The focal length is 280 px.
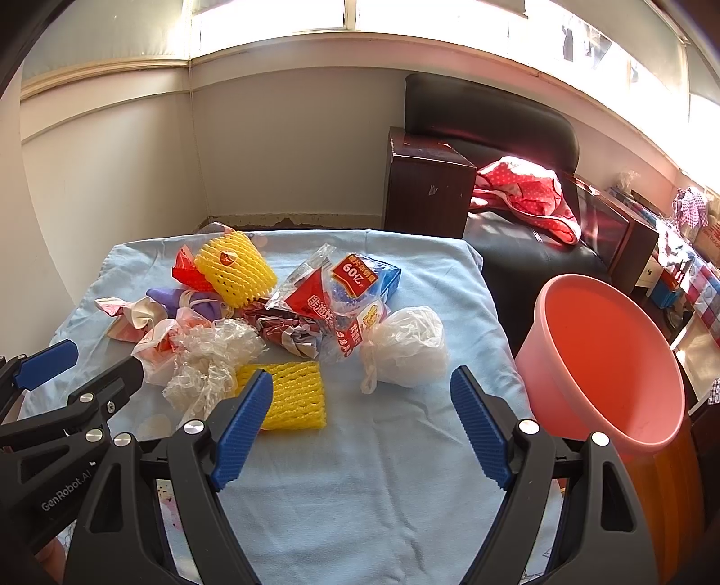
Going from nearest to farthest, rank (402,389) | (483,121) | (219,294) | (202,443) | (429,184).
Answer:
(202,443), (402,389), (219,294), (429,184), (483,121)

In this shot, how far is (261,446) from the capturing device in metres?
0.156

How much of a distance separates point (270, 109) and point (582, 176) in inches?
65.52

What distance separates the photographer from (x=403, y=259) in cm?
32.2

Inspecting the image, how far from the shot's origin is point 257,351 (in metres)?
0.192

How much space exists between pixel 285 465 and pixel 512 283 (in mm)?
665

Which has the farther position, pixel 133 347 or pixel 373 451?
pixel 133 347

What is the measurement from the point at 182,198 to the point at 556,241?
153.5 centimetres

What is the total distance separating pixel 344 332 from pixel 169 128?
131.2cm

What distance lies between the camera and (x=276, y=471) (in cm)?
14.4

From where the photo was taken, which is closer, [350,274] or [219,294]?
[350,274]

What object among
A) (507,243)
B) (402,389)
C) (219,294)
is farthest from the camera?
(507,243)

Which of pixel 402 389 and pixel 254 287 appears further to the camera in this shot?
pixel 254 287

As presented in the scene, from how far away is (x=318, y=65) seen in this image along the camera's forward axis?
0.838 m

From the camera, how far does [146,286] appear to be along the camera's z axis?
10.71 inches

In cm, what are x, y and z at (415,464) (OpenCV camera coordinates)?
(3.5, 10.7, 15.2)

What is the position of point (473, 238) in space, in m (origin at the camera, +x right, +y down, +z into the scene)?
(0.278, -0.144, 0.636)

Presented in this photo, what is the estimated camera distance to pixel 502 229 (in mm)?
677

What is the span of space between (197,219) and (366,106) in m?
1.004

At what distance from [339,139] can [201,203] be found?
2.602ft

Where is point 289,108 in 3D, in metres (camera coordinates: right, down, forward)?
(-0.314, -0.826, 0.987)

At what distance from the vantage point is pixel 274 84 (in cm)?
90.0

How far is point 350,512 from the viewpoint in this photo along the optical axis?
0.126 metres
